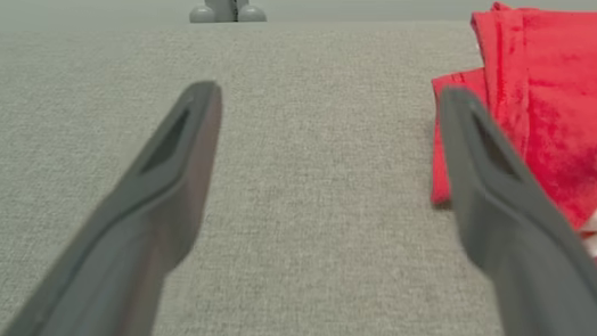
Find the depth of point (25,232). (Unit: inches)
Maybe 11.5 in.
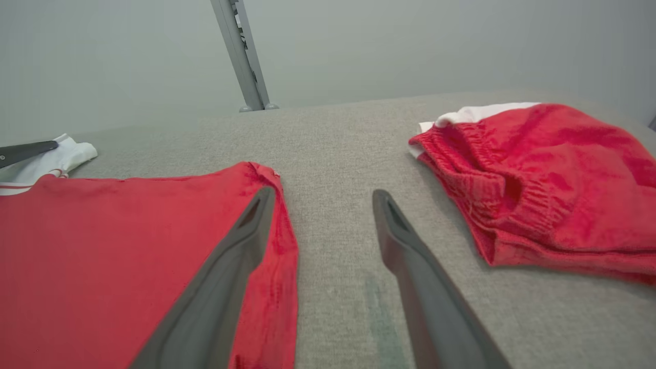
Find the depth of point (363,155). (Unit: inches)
Maybe 9.2 in.
